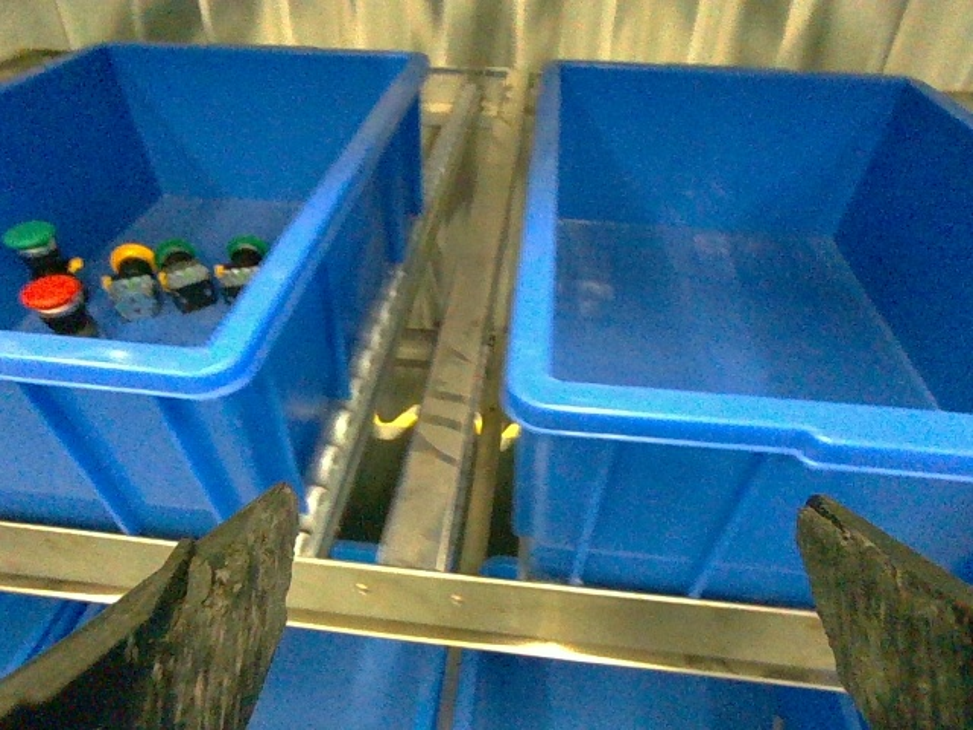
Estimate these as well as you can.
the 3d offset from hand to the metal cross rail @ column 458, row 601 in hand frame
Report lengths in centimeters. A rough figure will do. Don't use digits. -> left by three centimetres, down by twenty-two centimetres, forward by sixteen centimetres
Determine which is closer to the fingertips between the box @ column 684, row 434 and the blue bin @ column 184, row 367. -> the box
